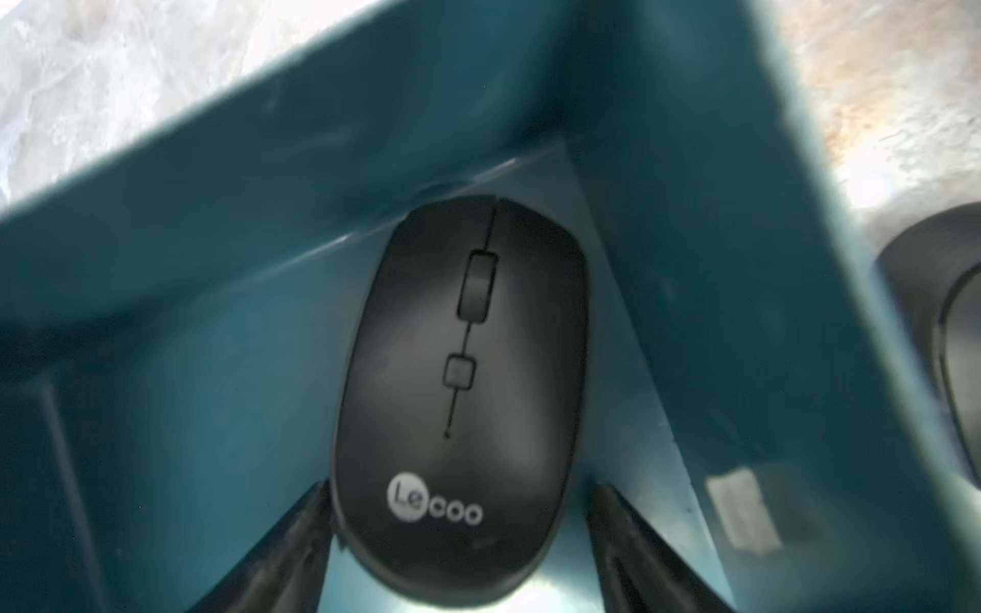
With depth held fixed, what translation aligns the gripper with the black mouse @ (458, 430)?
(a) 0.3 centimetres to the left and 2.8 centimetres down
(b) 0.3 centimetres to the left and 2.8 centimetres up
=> b
